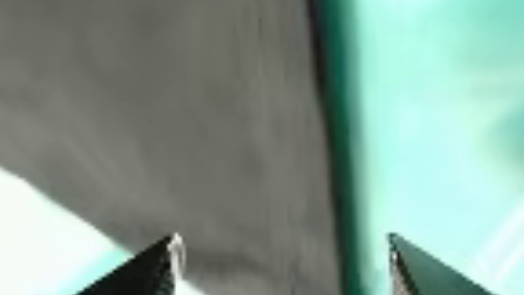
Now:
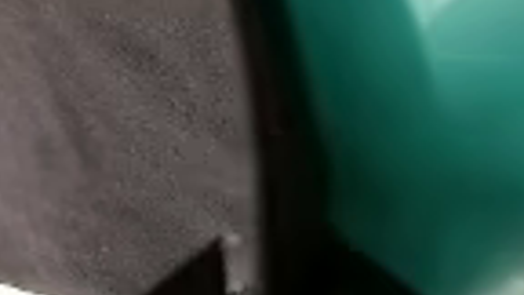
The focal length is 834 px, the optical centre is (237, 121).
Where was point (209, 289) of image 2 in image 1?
on the gripper
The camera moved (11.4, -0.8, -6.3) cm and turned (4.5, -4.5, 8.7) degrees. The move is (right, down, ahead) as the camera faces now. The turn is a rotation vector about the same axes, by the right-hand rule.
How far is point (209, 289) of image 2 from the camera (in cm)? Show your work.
Same point in image 1: it moves with the camera, so can't triangulate
Depth ≈ 16.3 cm
